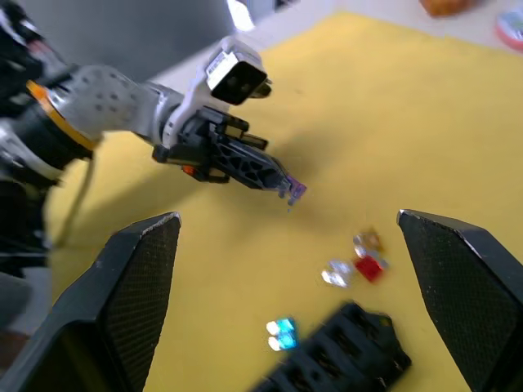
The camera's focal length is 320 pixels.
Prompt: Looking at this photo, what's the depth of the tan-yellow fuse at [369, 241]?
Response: ~0.248 m

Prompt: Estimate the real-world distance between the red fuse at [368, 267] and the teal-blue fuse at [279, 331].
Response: ~0.079 m

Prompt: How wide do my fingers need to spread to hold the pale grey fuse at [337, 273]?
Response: ~0.019 m

